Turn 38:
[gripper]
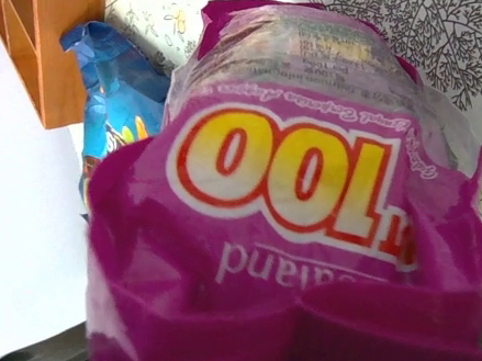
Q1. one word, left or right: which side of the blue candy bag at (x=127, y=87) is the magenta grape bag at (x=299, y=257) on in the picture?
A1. Right.

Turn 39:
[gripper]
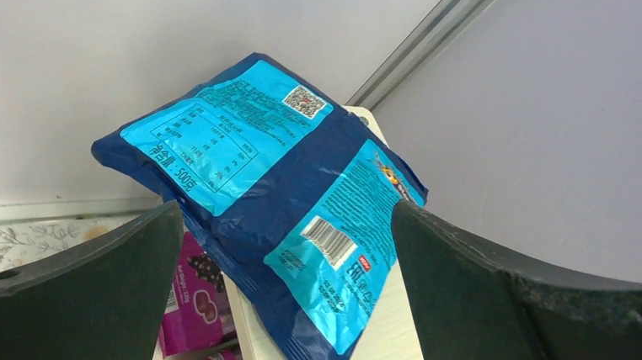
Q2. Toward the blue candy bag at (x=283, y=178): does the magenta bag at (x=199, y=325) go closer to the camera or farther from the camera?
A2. Closer.

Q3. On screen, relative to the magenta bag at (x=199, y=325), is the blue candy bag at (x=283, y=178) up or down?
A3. Up.

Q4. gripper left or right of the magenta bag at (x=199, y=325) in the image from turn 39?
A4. Right.

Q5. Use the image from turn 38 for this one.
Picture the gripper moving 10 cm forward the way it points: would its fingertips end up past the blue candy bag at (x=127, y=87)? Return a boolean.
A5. False

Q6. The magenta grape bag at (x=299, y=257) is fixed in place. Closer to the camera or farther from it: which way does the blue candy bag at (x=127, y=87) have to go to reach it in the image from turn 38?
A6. Closer.

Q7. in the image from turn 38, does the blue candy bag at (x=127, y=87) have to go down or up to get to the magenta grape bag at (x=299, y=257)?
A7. Down.

